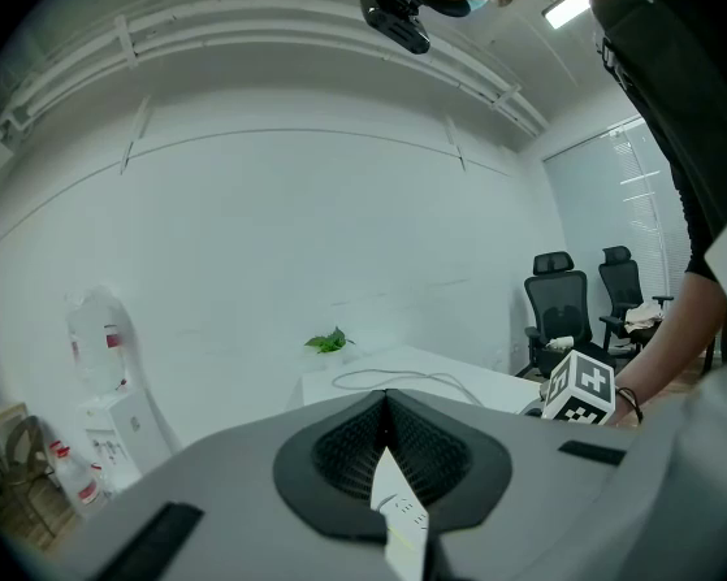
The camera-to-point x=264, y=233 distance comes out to 0.92 m.
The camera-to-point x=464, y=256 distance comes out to 1.36 m.
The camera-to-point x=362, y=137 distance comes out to 1.15 m.
